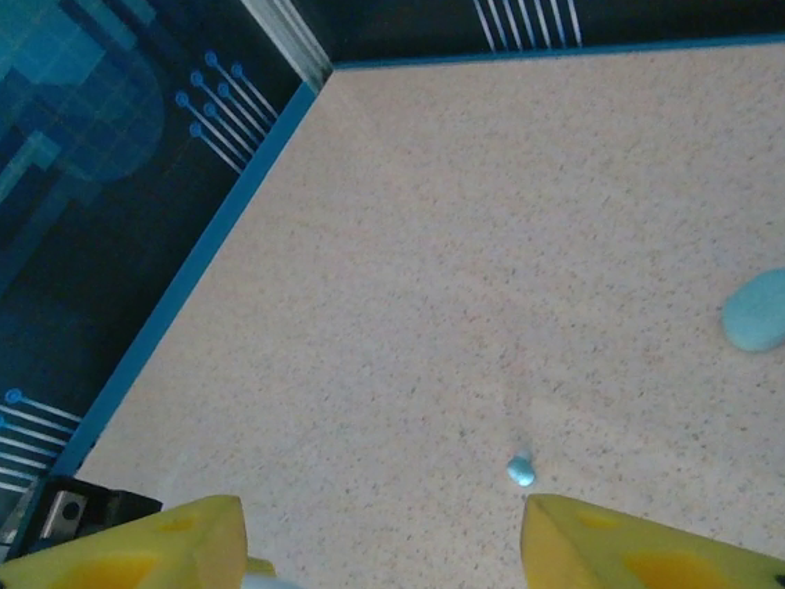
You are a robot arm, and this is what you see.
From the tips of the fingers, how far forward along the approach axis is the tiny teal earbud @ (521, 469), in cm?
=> 24.1
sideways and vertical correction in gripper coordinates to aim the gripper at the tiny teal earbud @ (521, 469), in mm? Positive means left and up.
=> (-105, -202)
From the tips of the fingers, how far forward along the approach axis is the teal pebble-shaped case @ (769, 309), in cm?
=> 25.2
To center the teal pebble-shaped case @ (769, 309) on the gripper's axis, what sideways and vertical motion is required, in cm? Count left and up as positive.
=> (-25.6, -7.7)
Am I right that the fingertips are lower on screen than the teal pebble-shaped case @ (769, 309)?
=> yes
